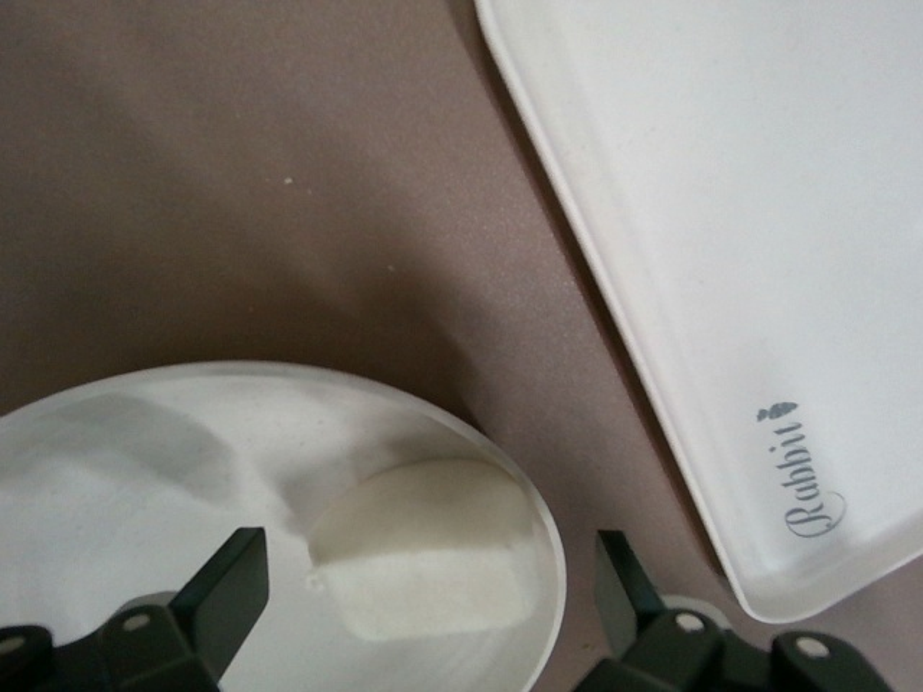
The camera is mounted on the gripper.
1. Facing the same way as the lens, would the tray at (729,147) be off to your left or right?
right
2. In photo terms, if a rope tied to the tray at (729,147) is pulled leftwards, does the tray at (729,147) move away from the centre or toward the centre?
toward the centre
